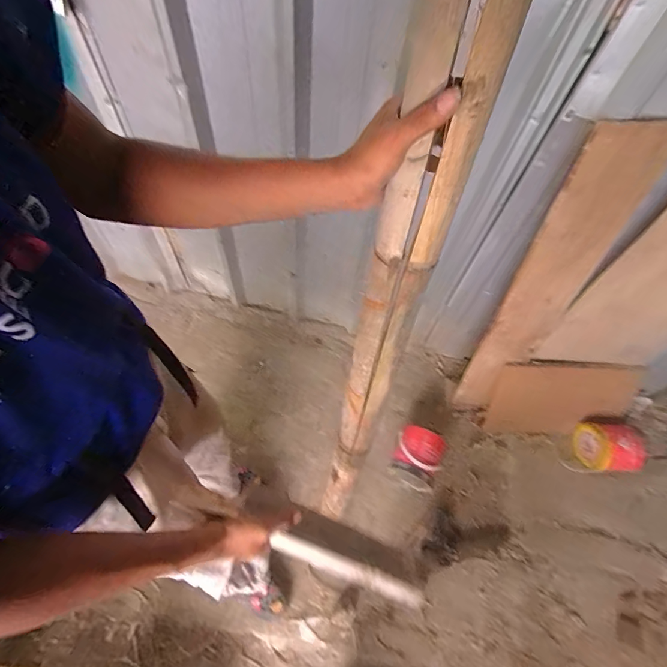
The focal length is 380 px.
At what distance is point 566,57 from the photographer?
67.8cm

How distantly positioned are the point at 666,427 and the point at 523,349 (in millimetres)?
709

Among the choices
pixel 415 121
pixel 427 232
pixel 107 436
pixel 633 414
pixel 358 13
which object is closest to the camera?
pixel 415 121

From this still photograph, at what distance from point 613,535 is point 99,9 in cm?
194.4

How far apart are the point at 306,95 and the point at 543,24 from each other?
0.459m

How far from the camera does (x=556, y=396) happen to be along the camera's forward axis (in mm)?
1270

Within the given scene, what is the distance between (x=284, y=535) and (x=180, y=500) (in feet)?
0.494

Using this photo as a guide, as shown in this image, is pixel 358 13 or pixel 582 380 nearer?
pixel 358 13

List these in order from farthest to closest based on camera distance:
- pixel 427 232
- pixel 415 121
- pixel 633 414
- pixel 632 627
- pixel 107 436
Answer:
1. pixel 633 414
2. pixel 632 627
3. pixel 107 436
4. pixel 427 232
5. pixel 415 121

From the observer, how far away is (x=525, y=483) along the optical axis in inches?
50.81

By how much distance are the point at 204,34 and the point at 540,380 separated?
1299 millimetres

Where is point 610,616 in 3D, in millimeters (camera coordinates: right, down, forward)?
(798, 815, 1093)

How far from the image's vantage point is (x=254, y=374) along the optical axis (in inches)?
57.49

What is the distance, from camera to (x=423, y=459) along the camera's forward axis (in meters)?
1.181

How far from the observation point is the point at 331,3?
27.43 inches

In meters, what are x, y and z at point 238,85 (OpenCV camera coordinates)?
(-0.205, -0.534, 0.819)

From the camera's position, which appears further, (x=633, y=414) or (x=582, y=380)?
(x=633, y=414)

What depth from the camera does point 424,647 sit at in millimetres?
1064

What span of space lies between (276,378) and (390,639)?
2.864ft

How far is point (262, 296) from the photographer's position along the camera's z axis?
148.9cm

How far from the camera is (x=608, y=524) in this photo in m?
1.236

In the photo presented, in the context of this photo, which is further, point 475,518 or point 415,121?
point 475,518

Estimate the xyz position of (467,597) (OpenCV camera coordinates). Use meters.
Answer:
(0.399, 0.786, 1.130)
